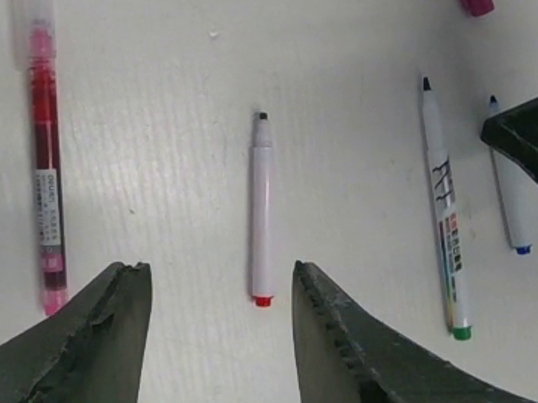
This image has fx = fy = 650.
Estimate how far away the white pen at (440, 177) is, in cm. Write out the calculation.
Real size ~ 13.4 cm
Opposite edges: (428, 79), (462, 340)
Size in the image = sqrt((462 - 428)**2 + (340 - 79)**2) = 263 px
Distance from the camera = focal length * real size / size in the image = 650 * 13.4 / 263 = 33.1 cm
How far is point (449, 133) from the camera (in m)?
0.33
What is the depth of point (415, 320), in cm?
32.9
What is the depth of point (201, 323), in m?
0.29
